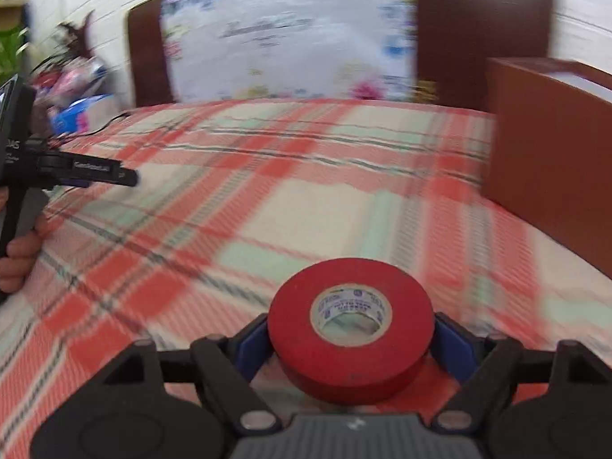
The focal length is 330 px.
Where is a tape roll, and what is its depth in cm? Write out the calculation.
Pixel: (336, 298)
Edges: (268, 331), (433, 331)
Size in the image = 433 - 268 = 165 px
Actual size ≈ 5.6 cm
Depth = focal length * actual size / size in the image = 330 * 5.6 / 165 = 11.2 cm
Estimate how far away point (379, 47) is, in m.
0.410
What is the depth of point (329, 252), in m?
0.184
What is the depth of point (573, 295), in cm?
15.4
